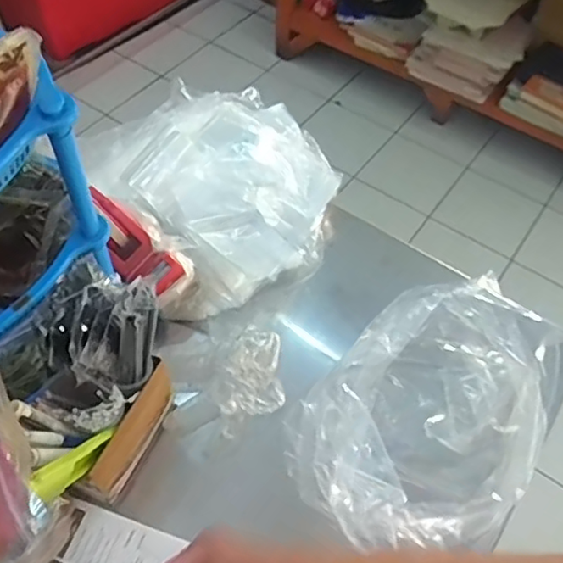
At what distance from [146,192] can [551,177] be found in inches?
60.20

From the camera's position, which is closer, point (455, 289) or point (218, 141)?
point (455, 289)

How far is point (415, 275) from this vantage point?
2.634 ft

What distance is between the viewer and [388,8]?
2.265 meters

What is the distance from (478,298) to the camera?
66.6 cm

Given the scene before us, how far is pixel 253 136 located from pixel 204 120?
87 millimetres

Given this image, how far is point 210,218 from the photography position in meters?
0.751

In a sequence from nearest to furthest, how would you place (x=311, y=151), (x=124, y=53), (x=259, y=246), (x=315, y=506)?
(x=315, y=506) < (x=259, y=246) < (x=311, y=151) < (x=124, y=53)

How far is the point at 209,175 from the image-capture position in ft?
2.479

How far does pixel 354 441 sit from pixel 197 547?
9.70 inches

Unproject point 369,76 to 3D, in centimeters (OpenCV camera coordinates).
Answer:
(34.4, -80.1, 232.4)

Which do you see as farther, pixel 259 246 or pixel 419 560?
pixel 259 246

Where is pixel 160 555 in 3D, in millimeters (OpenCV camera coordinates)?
(-115, 261, 566)

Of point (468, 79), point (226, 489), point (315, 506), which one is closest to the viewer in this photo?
point (315, 506)

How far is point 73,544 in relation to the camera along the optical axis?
0.567 m

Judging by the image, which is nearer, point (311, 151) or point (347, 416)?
point (347, 416)

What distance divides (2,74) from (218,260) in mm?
378

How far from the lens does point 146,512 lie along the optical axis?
633 millimetres

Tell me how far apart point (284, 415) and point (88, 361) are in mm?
229

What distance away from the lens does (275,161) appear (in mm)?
792

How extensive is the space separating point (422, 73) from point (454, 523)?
5.992 ft

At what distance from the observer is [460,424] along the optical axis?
0.636 m

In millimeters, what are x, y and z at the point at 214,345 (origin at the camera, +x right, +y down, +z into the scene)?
(-76, 72, 673)
